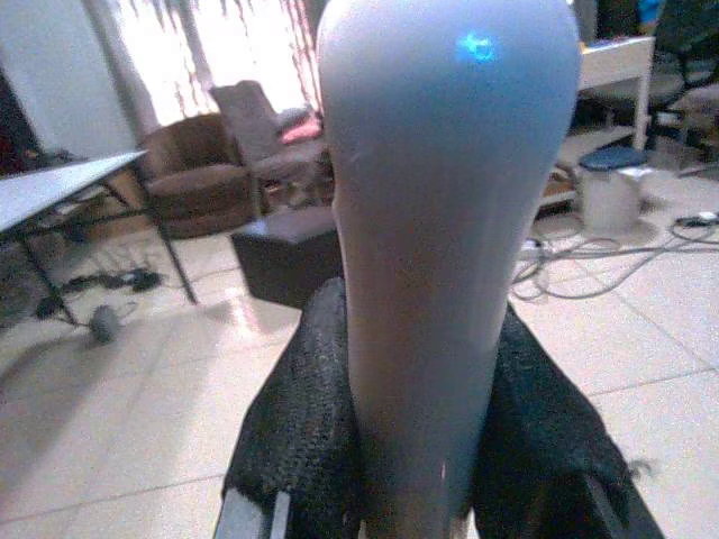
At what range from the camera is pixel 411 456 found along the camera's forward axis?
60mm

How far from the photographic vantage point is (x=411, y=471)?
6.2cm

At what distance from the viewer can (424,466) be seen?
6.1 centimetres

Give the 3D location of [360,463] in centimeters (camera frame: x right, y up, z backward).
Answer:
(0.0, -2.6, -6.1)

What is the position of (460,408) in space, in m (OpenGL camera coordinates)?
(0.012, -0.017, -0.058)

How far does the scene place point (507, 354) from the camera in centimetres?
6.6

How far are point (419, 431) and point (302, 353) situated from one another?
1.9cm

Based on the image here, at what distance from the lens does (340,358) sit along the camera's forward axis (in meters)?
0.064

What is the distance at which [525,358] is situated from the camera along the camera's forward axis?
0.216 feet

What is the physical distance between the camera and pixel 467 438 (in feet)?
0.201

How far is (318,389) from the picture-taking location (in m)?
0.060

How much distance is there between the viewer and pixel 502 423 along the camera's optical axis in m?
0.061

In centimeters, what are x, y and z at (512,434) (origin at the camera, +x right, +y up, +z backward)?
(1.9, -2.1, -5.9)
